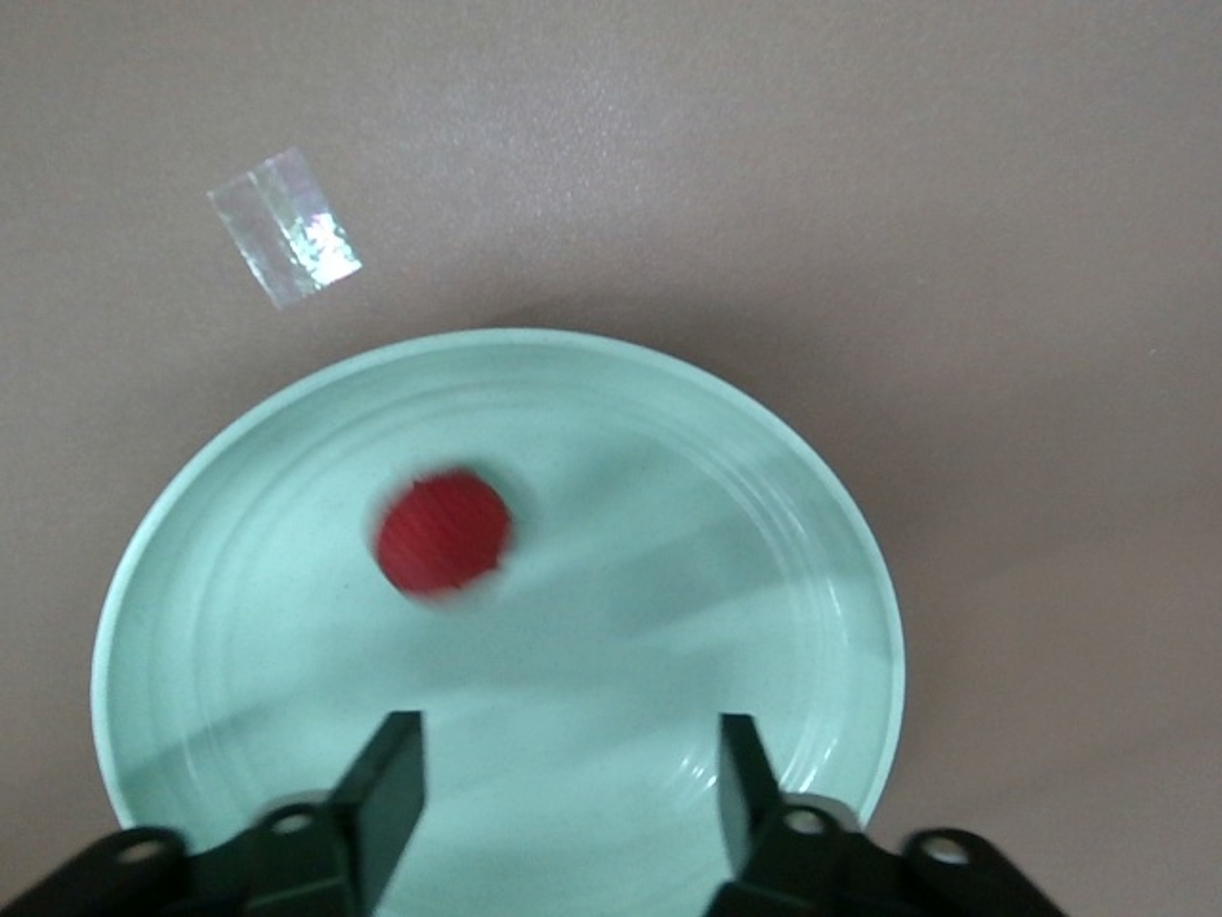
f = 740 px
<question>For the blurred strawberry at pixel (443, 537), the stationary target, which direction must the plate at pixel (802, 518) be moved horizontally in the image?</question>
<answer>left</answer>
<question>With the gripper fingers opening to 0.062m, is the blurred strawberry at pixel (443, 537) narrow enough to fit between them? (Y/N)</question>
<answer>Y</answer>
